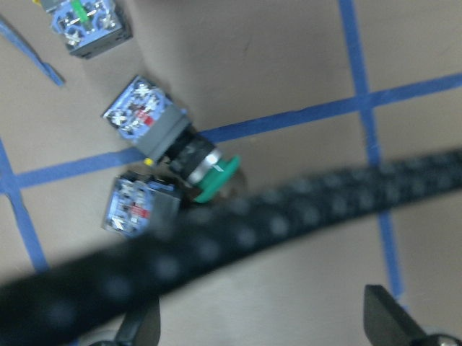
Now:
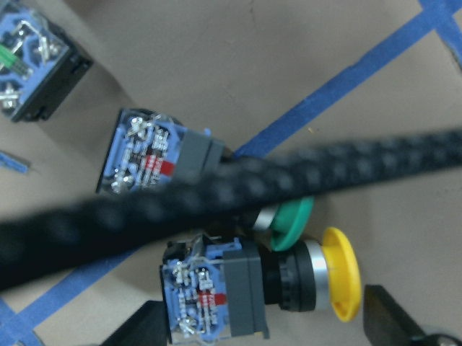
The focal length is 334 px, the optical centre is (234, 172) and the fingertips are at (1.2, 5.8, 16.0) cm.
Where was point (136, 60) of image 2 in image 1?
[160, 46]
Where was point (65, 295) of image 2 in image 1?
[50, 175]
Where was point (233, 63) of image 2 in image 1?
[220, 76]
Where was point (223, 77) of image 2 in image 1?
[210, 81]
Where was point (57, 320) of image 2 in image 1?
[38, 189]
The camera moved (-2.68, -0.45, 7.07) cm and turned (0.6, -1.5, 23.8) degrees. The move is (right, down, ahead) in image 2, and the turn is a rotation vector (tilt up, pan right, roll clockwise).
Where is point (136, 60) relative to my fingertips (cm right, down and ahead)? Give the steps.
Same point in image 1: (160, 46)
Lens distortion: small
With the camera's turn undone = (160, 46) rotated by (-0.6, 1.5, -23.8) degrees = (126, 89)
Disparity in y = 89 − 60 = 29 px
Pixels from centre = 89 − 172 = -83 px
Depth = (focal length × move down − pixels from centre × move ahead) / disparity = (334 × (-0.45) − (-83) × 7.07) / 29 = (-150.3 − (-586.81)) / 29 = 436.51 / 29 = 15.1 cm
Right of the camera = (x − centre x) × depth / focal length = (136 − 234) × 15.1 / 334 = -4.4 cm
Down from the camera = (y − centre y) × depth / focal length = (60 − 172) × 15.1 / 334 = -5.1 cm
Offset = (right, down, depth) − fingertips = (-4.4, -5.1, 15.1) − (1.2, 5.8, 16.0) = (-5.6, -10.9, -0.9) cm
Would closing now pinch that exact spot? no
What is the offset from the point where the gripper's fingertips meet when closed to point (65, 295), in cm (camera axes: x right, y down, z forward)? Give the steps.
Same point in image 1: (50, 175)
Lens distortion: small
With the camera's turn undone = (50, 175) rotated by (-0.6, 1.5, -23.8) degrees = (78, 250)
Disparity in y = 250 − 295 = -45 px
Pixels from centre = 250 − 172 = 78 px
Depth = (focal length × move down − pixels from centre × move ahead) / disparity = (334 × (-0.45) − 78 × 7.07) / (-45) = (-150.3 − 551.46) / (-45) = -701.76 / (-45) = 15.6 cm
Right of the camera = (x − centre x) × depth / focal length = (65 − 234) × 15.6 / 334 = -7.9 cm
Down from the camera = (y − centre y) × depth / focal length = (295 − 172) × 15.6 / 334 = 5.7 cm
Offset = (right, down, depth) − fingertips = (-7.9, 5.7, 15.6) − (1.2, 5.8, 16.0) = (-9.1, -0.1, -0.4) cm
Would closing now pinch that exact spot? no
